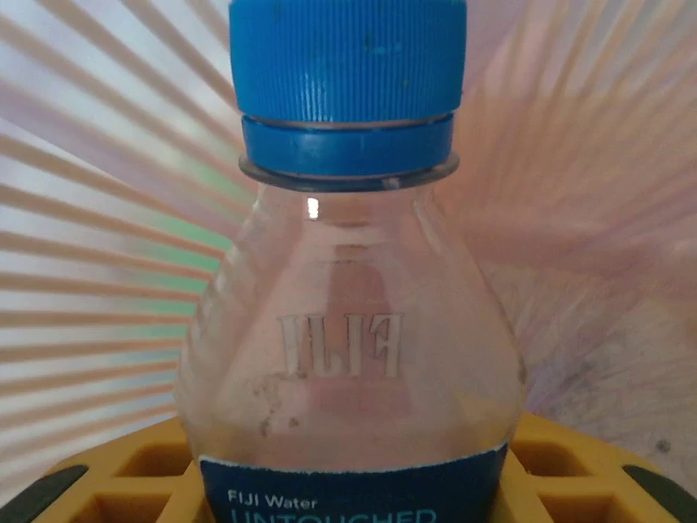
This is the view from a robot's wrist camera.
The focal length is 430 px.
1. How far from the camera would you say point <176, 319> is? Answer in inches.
Roughly 12.8 inches.
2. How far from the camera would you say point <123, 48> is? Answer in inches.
Roughly 14.5 inches.
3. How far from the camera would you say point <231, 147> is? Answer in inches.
Roughly 13.1 inches.
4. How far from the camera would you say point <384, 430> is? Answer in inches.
Roughly 2.2 inches.
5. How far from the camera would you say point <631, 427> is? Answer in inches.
Roughly 9.6 inches.
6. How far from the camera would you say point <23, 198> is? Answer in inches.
Roughly 14.7 inches.
